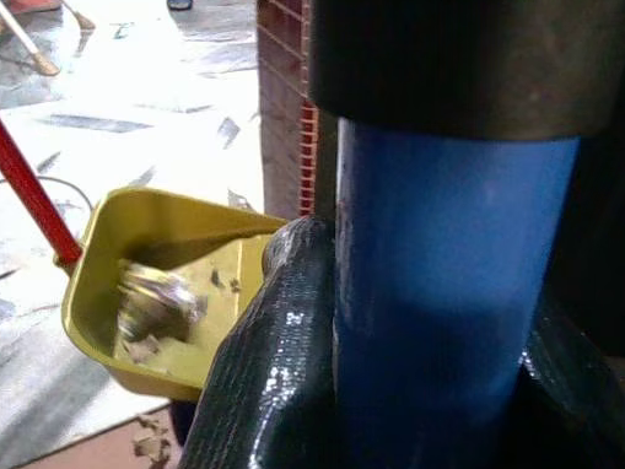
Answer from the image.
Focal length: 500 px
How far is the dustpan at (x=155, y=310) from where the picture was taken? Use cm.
57.7 centimeters
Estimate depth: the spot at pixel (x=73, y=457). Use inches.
32.3 inches
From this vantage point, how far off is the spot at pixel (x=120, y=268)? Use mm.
593 millimeters
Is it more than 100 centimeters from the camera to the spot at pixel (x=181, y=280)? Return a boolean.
False
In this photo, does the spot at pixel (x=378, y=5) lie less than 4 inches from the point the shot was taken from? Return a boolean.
True
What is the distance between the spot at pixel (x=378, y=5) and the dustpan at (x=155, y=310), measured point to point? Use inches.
22.5 inches
